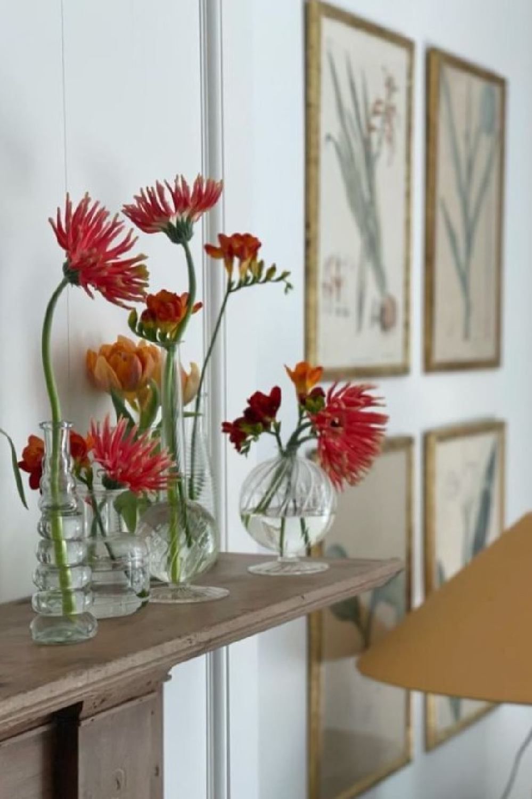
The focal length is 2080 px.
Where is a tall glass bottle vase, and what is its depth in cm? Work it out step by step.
Position in the image: (179, 508)
Endpoints: (172, 345), (183, 602)
Apparent span = √((183 - 172)² + (602 - 345)²) = 257 px
Real span ≈ 23.7 cm
Distance = focal length × real span / apparent span = 2080 × 23.7 / 257 = 191.8 cm
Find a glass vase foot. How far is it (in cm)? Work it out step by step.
Position in the image: (287, 567)
Endpoints: (247, 569), (328, 567)
Apparent span = √((328 - 247)² + (569 - 567)²) = 81 px
Real span ≈ 8.0 cm
Distance = focal length × real span / apparent span = 2080 × 8.0 / 81 = 205.4 cm
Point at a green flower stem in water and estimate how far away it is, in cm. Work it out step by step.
Position in the image: (56, 455)
Endpoints: (63, 278), (65, 613)
Apparent span = √((65 - 63)² + (613 - 278)²) = 335 px
Real span ≈ 28.0 cm
Distance = focal length × real span / apparent span = 2080 × 28.0 / 335 = 173.9 cm
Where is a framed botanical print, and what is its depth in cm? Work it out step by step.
Position in the image: (460, 533)
Endpoints: (441, 741), (467, 425)
Apparent span = √((467 - 441)² + (741 - 425)²) = 317 px
Real span ≈ 45.1 cm
Distance = focal length × real span / apparent span = 2080 × 45.1 / 317 = 295.9 cm
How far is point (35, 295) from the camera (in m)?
1.926
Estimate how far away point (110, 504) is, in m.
1.828
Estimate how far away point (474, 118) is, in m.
2.968
